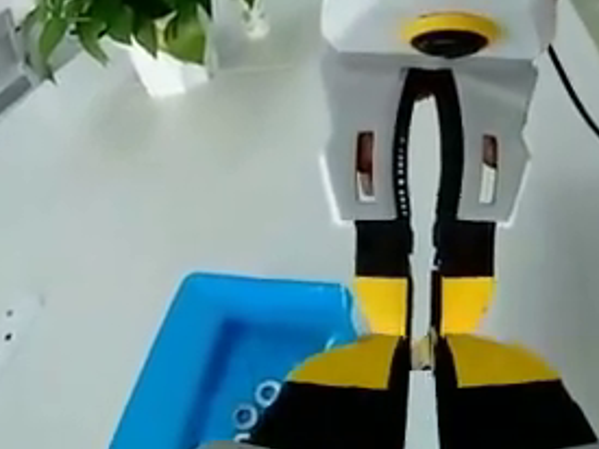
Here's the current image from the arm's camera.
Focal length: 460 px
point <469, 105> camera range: 15.9 centimetres.
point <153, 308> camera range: 38.1 centimetres.
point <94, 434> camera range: 30.3 centimetres.
